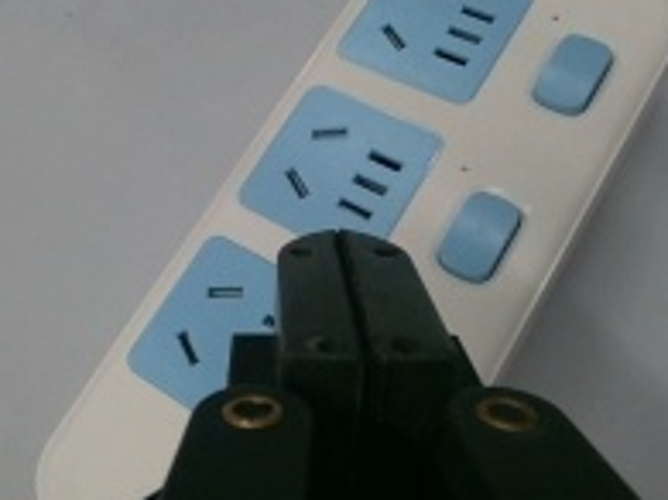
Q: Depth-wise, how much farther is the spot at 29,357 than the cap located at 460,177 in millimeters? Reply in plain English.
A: I don't see any cap in this image.
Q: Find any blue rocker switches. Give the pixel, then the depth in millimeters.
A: 481,238, 149 millimeters
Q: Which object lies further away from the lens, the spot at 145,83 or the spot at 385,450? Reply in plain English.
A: Out of the spot at 145,83 and the spot at 385,450, the one further from the camera is the spot at 145,83.
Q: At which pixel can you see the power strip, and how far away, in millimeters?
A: 392,169, 158 millimeters
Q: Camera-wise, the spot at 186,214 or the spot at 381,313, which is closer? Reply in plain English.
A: Of the spot at 381,313 and the spot at 186,214, the one nearer the lens is the spot at 381,313.
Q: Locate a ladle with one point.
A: I can't find the ladle in this picture.
